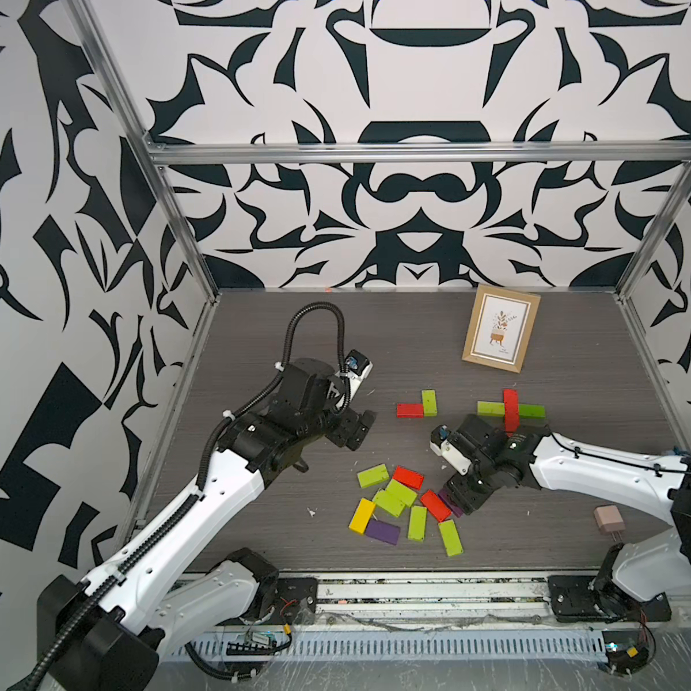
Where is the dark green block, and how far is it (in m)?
(529, 411), 0.990 m
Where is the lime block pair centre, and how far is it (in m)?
(394, 498), 0.860 m
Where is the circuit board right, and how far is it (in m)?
(628, 651), 0.718 m
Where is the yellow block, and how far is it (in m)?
(360, 520), 0.836 m
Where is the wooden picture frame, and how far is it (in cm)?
(500, 327), 103.5 cm
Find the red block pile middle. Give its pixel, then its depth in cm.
(407, 477), 88.6 cm
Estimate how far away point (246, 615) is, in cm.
63.6
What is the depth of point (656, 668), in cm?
69.9
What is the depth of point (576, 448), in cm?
55.8
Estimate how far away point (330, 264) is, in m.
1.20
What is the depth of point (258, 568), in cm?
66.3
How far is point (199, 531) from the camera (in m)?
0.45
